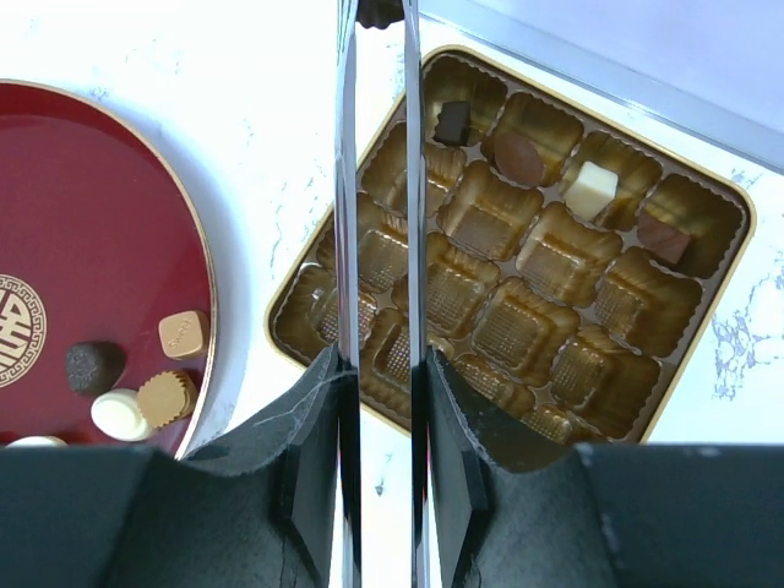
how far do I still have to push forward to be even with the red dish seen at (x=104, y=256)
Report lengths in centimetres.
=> Something like 12.9 cm.
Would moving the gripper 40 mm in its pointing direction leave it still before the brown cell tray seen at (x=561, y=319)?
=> Yep.
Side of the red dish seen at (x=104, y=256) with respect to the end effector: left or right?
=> Left.
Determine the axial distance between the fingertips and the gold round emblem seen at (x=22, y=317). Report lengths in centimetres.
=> Around 9.8 cm to go.
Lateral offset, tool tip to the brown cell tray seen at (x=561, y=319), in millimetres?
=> 90 mm right, approximately.
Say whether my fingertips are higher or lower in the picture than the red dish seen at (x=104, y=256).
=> The fingertips are lower in the picture.
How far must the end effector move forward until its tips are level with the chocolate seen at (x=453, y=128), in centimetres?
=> It's 15.3 cm.
